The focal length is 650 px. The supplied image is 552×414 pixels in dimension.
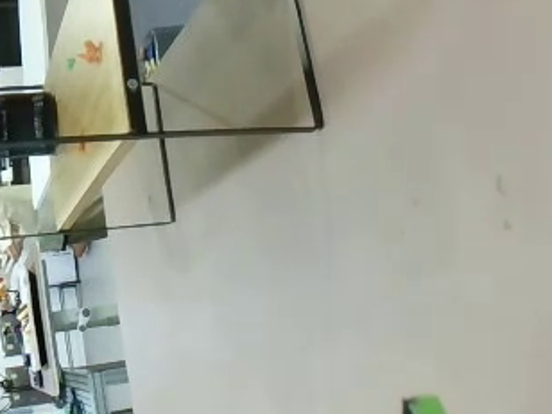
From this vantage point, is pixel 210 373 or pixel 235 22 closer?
pixel 235 22

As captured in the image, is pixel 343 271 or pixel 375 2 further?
pixel 343 271

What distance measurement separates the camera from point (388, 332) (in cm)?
46.3

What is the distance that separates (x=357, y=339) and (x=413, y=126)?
0.178 meters

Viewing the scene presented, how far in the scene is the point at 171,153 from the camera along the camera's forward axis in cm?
84.9

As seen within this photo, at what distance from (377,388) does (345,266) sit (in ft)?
0.325

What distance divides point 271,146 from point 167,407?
554 millimetres

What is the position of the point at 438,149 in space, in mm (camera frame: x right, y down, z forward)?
(104, -37, 403)

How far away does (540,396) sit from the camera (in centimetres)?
33.6

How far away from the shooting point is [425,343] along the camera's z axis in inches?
16.72

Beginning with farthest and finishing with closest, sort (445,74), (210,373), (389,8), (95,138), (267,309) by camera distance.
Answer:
(210,373) → (267,309) → (95,138) → (389,8) → (445,74)

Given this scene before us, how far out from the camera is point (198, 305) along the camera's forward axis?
0.815 m

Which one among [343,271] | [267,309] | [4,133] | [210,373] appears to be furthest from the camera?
[210,373]

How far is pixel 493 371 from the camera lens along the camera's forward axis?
1.210ft

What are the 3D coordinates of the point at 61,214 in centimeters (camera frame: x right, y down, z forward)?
(-25.3, 0.8, 73.3)

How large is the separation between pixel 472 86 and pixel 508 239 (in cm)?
9.2

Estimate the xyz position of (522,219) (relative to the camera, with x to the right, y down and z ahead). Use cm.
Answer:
(13.9, 0.6, 34.5)

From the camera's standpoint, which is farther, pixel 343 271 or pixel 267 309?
pixel 267 309

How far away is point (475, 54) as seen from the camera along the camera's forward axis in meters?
0.364

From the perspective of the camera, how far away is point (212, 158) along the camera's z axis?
72.8 cm

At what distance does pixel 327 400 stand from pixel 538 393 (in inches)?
9.53

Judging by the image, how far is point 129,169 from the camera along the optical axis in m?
1.044

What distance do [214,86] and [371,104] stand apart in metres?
0.291
